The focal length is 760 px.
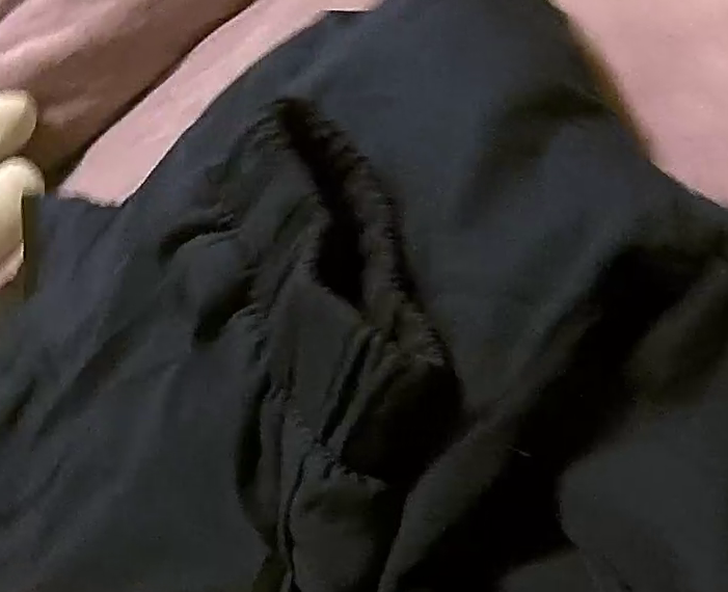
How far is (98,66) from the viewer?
1.947 ft

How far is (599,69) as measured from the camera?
0.233 metres

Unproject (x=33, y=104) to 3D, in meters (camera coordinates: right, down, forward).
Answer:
(-0.273, -0.166, 0.590)

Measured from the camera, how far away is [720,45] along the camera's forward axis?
0.204m

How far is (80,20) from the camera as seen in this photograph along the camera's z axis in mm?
581

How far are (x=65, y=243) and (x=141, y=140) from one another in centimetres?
17.4

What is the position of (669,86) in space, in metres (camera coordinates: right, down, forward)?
(0.087, -0.062, 0.205)

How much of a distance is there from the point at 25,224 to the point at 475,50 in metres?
0.303

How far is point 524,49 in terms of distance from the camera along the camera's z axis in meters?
0.185

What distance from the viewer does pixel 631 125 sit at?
20.4 cm

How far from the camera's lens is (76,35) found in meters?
0.582

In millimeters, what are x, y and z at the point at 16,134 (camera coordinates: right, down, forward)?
(-283, -139, 579)

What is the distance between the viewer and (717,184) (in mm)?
169

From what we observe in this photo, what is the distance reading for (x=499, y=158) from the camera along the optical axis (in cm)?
15.1

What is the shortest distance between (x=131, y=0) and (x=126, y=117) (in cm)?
9.9
